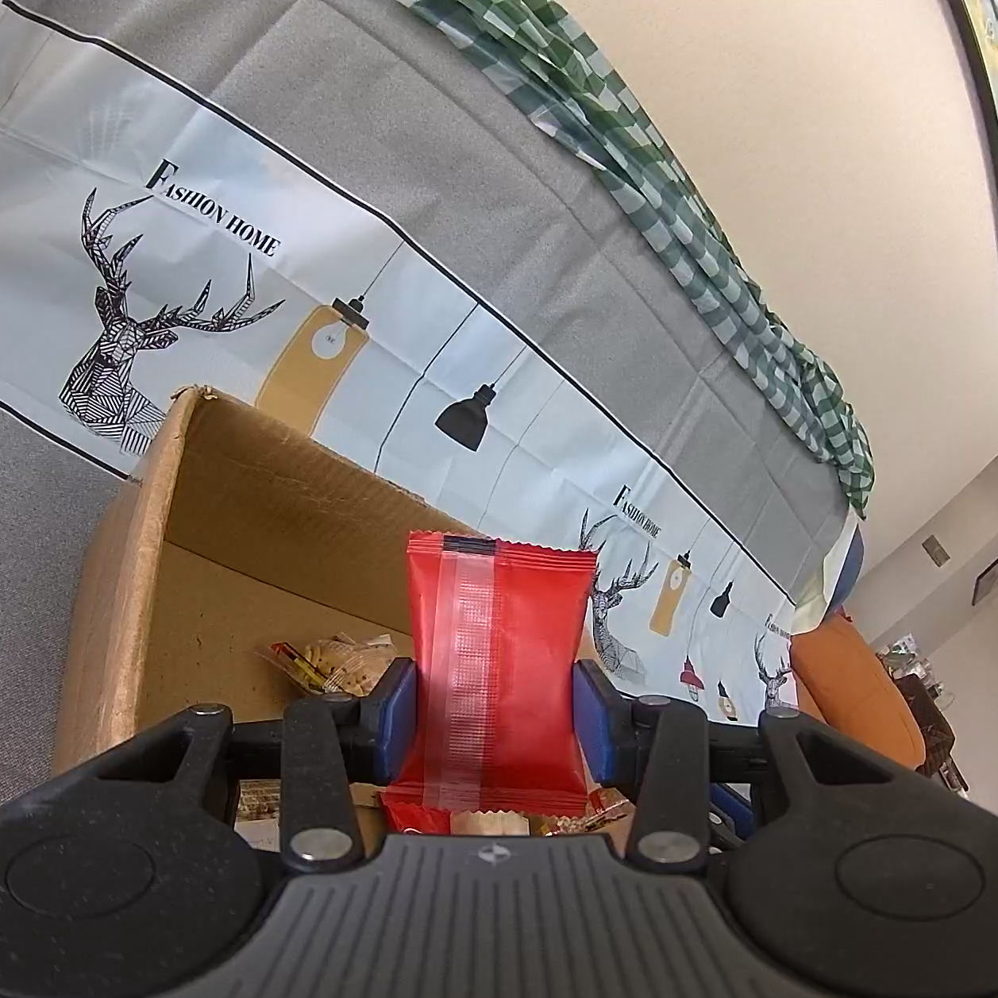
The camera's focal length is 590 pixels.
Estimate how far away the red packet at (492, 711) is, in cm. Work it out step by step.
Physical span ≈ 7.2 cm
Opposite edges: (483, 809), (509, 543)
Span in the image = √((509 - 483)² + (809 - 543)²) = 267 px
Depth = focal length × physical span / span in the image = 590 × 7.2 / 267 = 15.9 cm
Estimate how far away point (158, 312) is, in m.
0.380
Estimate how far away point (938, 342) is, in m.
1.050
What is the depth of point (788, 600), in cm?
118.0
